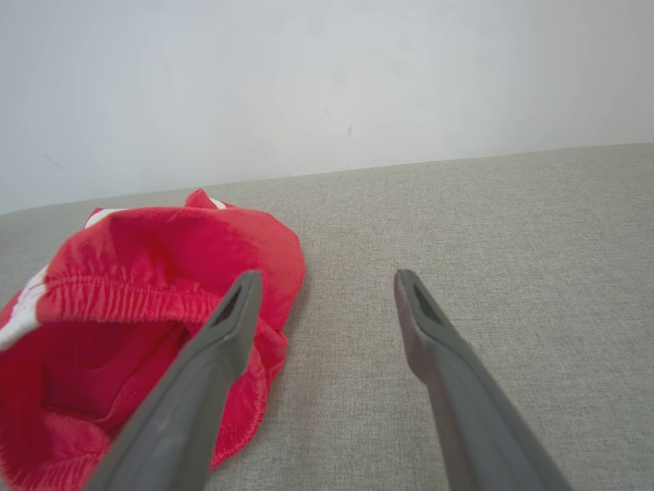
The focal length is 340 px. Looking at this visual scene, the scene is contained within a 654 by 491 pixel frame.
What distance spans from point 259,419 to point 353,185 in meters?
0.25

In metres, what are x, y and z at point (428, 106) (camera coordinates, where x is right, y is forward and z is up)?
(0.147, 0.481, 0.203)

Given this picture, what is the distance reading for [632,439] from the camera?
0.13 meters

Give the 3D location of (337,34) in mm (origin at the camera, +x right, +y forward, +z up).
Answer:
(14, 442, 282)

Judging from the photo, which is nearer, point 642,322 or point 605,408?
point 605,408

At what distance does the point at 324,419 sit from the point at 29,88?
69.8 centimetres

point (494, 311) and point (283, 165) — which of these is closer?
point (494, 311)

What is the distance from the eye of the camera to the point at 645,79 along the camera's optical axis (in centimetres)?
42.2

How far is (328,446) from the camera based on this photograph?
153mm

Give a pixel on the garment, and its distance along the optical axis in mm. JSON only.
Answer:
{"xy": [134, 301], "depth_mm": 128}

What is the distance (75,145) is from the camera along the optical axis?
1.921 ft

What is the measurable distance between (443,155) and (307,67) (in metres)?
0.24

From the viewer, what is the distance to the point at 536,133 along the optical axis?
48.2cm

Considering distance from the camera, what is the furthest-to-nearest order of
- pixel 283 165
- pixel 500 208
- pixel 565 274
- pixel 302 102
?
pixel 283 165, pixel 302 102, pixel 500 208, pixel 565 274

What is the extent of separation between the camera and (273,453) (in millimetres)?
154

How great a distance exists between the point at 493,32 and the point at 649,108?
256mm

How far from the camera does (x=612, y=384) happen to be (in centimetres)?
15.0

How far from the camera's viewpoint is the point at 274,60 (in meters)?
0.47
